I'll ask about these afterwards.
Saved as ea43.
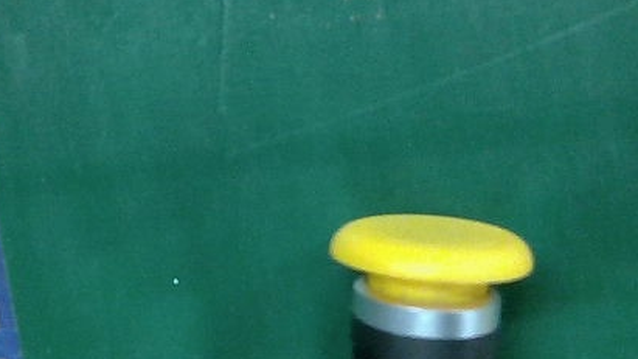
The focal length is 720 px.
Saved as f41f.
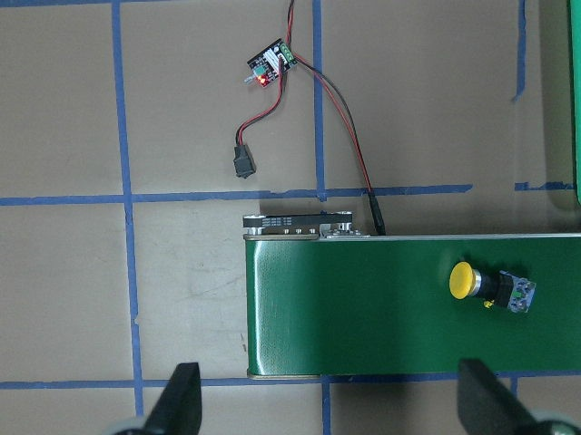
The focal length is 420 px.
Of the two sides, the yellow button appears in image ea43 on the right.
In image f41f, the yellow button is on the right.
